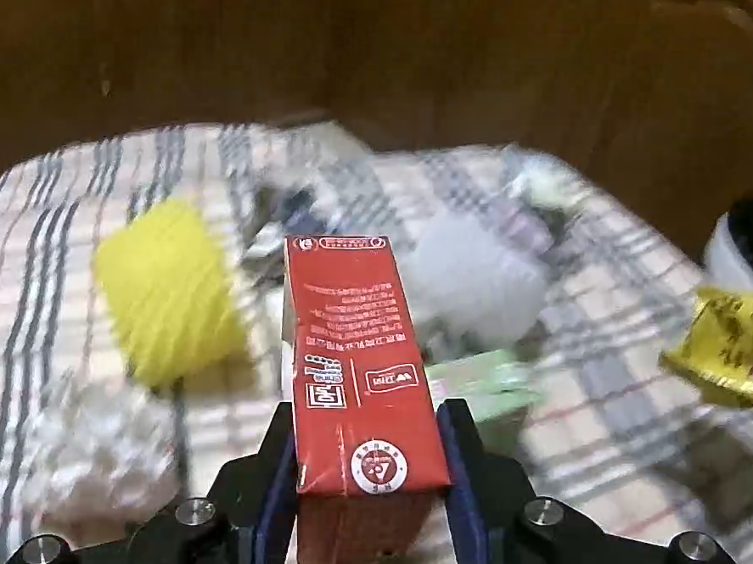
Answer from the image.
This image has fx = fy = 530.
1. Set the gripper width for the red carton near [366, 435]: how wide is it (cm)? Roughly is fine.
3 cm
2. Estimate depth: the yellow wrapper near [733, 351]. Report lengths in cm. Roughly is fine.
17 cm
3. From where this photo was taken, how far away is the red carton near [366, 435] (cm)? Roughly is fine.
11 cm
